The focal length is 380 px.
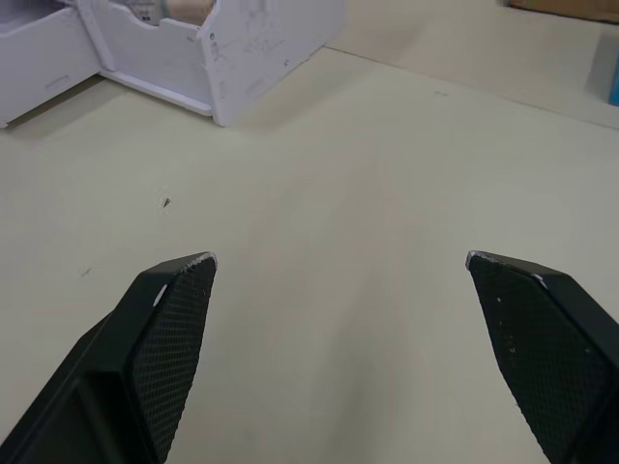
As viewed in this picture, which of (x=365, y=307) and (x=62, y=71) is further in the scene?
(x=62, y=71)

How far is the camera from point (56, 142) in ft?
0.872

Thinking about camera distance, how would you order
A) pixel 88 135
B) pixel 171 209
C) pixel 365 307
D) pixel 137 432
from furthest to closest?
1. pixel 88 135
2. pixel 171 209
3. pixel 365 307
4. pixel 137 432

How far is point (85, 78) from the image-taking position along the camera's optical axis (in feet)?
0.997

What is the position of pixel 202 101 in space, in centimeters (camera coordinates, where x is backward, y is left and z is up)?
(-27.3, 7.6, 9.2)

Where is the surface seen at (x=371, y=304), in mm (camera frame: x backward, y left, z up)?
(-178, -29, -35)

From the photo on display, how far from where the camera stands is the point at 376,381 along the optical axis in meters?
0.156

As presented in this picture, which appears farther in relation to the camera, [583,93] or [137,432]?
[583,93]

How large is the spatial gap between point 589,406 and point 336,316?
0.121 metres

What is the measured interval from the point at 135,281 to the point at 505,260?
0.266ft

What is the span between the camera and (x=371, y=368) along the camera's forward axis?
160 millimetres

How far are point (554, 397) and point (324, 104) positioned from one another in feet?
0.853

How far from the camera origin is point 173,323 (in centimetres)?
7.2

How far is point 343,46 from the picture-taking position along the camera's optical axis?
35.3cm

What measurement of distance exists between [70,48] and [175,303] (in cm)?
30.2

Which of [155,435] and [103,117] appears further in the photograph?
[103,117]

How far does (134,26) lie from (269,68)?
97 millimetres

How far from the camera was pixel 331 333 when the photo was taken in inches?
6.76

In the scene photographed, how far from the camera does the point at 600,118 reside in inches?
10.92

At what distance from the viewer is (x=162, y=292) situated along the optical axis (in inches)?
2.75

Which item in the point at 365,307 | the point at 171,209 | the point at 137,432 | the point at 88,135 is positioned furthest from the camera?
the point at 88,135

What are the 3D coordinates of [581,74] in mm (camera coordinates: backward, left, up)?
(-318, -231, 131)
